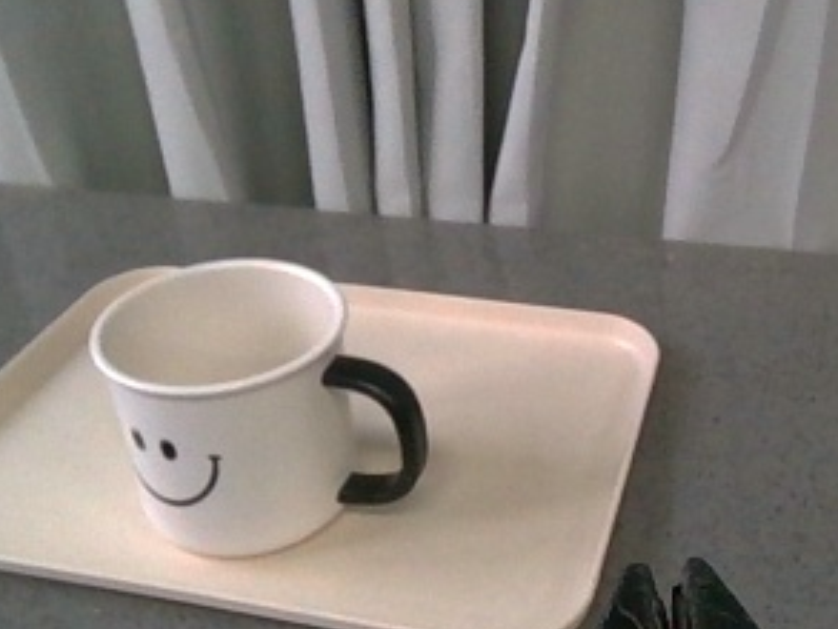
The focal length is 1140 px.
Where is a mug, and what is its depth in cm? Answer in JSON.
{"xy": [221, 413], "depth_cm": 39.4}
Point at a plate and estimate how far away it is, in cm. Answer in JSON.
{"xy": [481, 567], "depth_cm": 44.1}
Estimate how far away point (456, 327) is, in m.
0.59
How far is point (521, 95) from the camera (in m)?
0.64
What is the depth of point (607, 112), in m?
0.65
